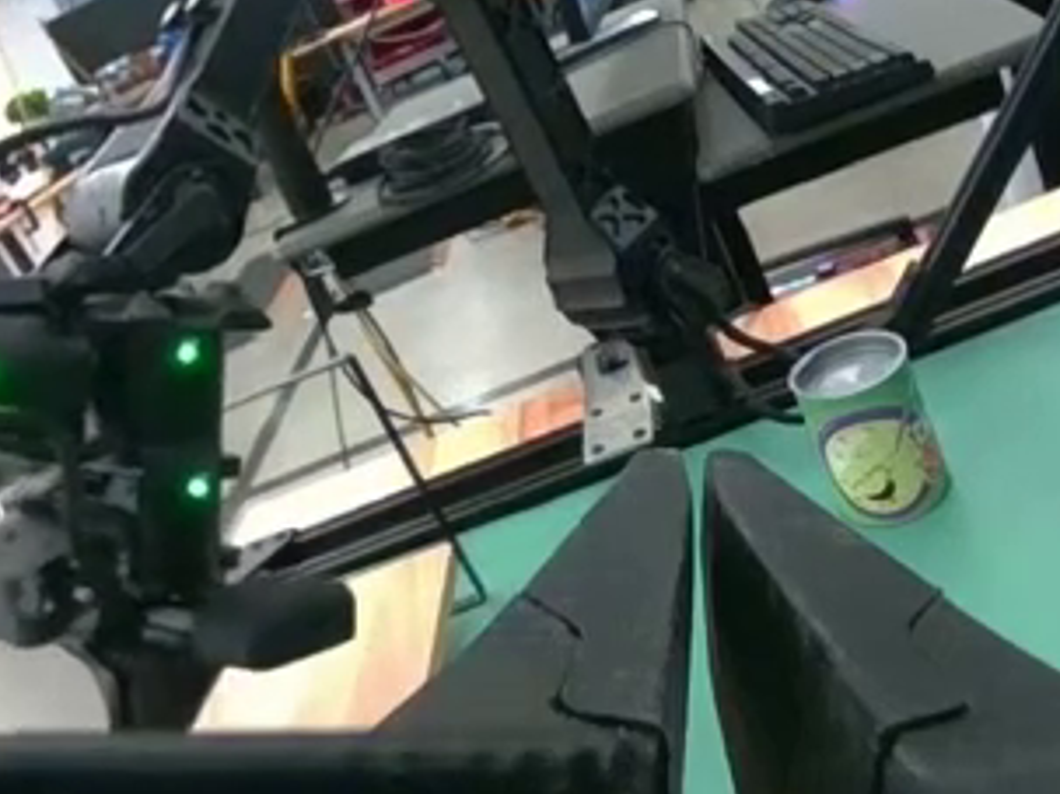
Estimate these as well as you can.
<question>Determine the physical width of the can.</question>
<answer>roughly 59 mm</answer>
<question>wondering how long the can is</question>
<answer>roughly 101 mm</answer>
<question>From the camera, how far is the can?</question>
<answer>roughly 572 mm</answer>
